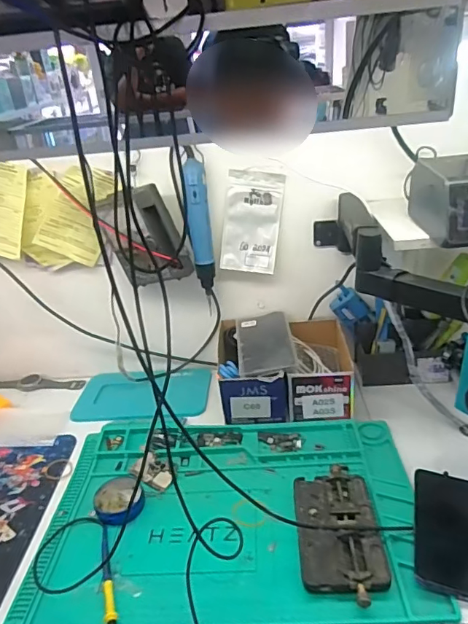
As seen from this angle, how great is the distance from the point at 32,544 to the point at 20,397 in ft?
1.12

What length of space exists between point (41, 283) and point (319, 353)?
0.49 meters

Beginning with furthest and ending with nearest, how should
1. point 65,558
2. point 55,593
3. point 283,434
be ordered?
1. point 283,434
2. point 65,558
3. point 55,593

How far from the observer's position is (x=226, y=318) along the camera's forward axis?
844 millimetres

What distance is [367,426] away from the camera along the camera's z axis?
69.8 centimetres

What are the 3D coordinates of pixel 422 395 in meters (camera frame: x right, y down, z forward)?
(0.286, 0.126, 0.731)

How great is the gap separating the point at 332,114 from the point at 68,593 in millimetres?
546

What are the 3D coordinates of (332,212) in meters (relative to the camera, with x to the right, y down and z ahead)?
(0.156, -0.157, 0.762)

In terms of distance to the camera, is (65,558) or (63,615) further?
(65,558)

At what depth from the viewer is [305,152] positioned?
2.416 feet

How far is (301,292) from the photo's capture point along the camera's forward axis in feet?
2.69

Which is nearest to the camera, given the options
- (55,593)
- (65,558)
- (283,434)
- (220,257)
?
(55,593)

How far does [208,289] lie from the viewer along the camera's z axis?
2.610 ft

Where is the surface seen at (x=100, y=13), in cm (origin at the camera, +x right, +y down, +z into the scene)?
(-10.9, -24.4, 39.5)

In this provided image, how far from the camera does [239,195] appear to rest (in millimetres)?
763

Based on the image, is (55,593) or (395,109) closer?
(395,109)

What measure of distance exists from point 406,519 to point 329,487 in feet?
0.30

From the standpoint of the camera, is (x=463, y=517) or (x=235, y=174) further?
(x=235, y=174)

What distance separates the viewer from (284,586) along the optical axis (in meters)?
0.50

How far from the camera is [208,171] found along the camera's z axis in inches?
29.22

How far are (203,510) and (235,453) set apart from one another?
3.59 inches

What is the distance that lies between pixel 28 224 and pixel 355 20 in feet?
1.87

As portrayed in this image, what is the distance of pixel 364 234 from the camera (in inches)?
23.23
